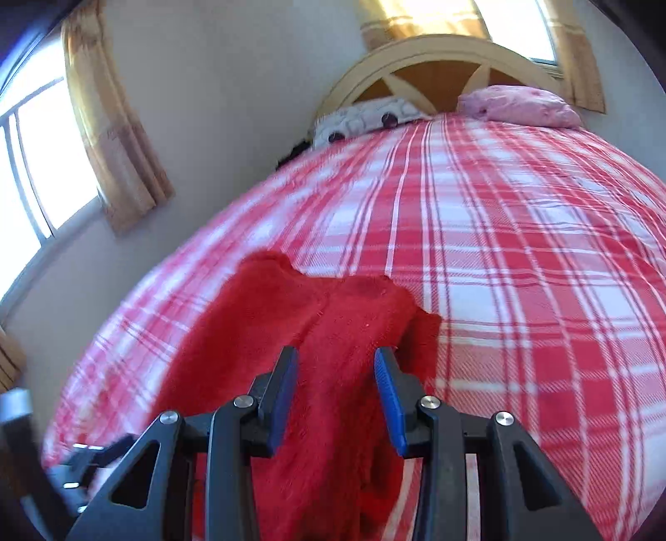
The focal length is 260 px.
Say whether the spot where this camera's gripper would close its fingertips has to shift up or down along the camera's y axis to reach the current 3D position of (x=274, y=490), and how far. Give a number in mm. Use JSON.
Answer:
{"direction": "down", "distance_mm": 68}

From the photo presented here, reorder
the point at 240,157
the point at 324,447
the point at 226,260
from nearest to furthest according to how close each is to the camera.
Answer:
the point at 324,447 < the point at 226,260 < the point at 240,157

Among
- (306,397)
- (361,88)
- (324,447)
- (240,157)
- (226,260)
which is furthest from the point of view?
(240,157)

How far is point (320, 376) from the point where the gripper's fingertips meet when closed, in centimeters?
2.0

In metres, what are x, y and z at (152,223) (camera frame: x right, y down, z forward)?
(-1.005, -0.343, 1.105)

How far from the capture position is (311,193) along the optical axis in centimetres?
55.1

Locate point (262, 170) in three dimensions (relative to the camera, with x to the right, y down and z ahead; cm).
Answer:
(-58.0, -91.8, 182.9)

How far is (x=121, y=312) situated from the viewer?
437mm

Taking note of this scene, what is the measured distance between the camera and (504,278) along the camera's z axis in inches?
8.13

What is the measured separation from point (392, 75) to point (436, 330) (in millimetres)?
1617

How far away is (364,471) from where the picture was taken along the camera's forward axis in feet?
0.347

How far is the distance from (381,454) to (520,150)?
702 millimetres

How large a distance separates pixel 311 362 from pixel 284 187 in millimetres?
648

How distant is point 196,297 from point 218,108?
176.5 centimetres

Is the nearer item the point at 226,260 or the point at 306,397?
the point at 306,397

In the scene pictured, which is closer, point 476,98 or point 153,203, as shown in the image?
point 476,98

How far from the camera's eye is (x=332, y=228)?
0.374 meters

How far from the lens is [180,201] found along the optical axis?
1249mm

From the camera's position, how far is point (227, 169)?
1529 mm

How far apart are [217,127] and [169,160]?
48.2 cm

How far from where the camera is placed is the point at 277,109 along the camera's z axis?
1.522m

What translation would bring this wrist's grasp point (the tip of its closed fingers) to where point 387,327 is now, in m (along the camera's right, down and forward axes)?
(0.031, -0.011, 0.027)

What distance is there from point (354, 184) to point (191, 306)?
394mm

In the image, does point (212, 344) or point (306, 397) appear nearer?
point (306, 397)

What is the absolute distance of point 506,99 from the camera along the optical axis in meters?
0.687

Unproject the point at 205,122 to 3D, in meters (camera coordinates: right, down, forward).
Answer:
(-0.883, -1.116, 1.306)

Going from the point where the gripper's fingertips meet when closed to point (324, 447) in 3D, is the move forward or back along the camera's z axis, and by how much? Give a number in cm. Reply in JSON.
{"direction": "back", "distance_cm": 2.0}
